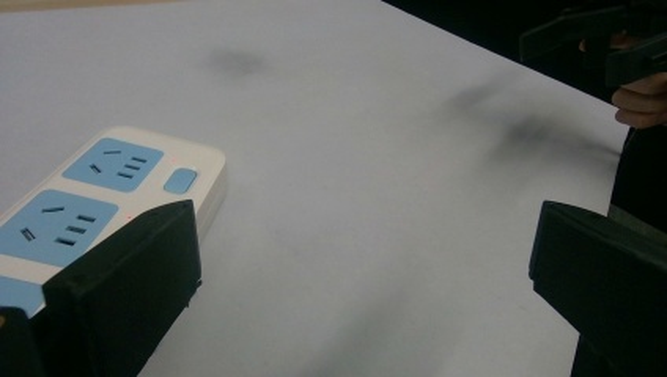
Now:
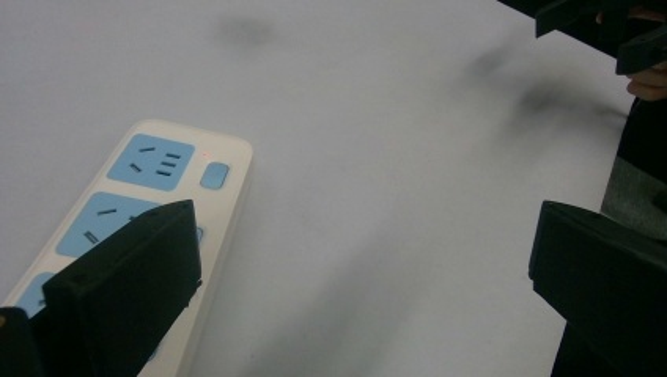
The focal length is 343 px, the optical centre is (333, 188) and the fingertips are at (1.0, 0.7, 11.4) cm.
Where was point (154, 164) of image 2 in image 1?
[117, 166]
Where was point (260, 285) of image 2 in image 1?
[222, 303]
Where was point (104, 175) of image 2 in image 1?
[59, 174]
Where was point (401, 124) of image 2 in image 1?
[385, 149]
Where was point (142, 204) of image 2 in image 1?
[94, 204]
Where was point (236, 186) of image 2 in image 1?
[203, 191]
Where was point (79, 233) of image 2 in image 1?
[15, 229]
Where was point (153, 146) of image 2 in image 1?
[119, 150]
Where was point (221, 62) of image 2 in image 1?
[207, 85]
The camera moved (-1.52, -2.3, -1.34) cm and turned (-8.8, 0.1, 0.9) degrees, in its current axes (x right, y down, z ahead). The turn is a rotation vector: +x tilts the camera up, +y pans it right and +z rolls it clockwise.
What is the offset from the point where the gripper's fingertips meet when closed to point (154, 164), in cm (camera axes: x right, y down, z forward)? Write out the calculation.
Match in image 1: (117, 166)
Lens distortion: small
Without the rotation = (117, 166) rotated by (8.8, -0.1, -0.9) degrees = (111, 116)
Shift in y = 116 - 164 = -48 px
Pixels from centre = 116 - 188 = -72 px
Depth = (focal length * move down - pixels from centre * move ahead) / shift = (343 * (-2.3) - (-72) * (-1.34)) / (-48) = (-788.9 - 96.48) / (-48) = -885.38 / (-48) = 18.4 cm
Right of the camera = (x - centre x) * depth / focal length = (154 - 333) * 18.4 / 343 = -9.6 cm
Down from the camera = (y - centre y) * depth / focal length = (164 - 188) * 18.4 / 343 = -1.3 cm
Offset = (right, down, depth) - fingertips = (-9.6, -1.3, 18.4) - (1.0, 0.7, 11.4) = (-10.6, -2.0, 7.0) cm
Between the fingers? no
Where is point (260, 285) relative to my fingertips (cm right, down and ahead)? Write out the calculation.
Match in image 1: (222, 303)
Lens distortion: small
Without the rotation = (222, 303) rotated by (8.8, -0.1, -0.9) degrees = (227, 249)
Shift in y = 249 - 285 = -36 px
Pixels from centre = 249 - 188 = 61 px
Depth = (focal length * move down - pixels from centre * move ahead) / shift = (343 * (-2.3) - 61 * (-1.34)) / (-36) = (-788.9 - (-81.74)) / (-36) = -707.16 / (-36) = 19.6 cm
Right of the camera = (x - centre x) * depth / focal length = (260 - 333) * 19.6 / 343 = -4.2 cm
Down from the camera = (y - centre y) * depth / focal length = (285 - 188) * 19.6 / 343 = 5.5 cm
Offset = (right, down, depth) - fingertips = (-4.2, 5.5, 19.6) - (1.0, 0.7, 11.4) = (-5.2, 4.8, 8.2) cm
Between the fingers? no
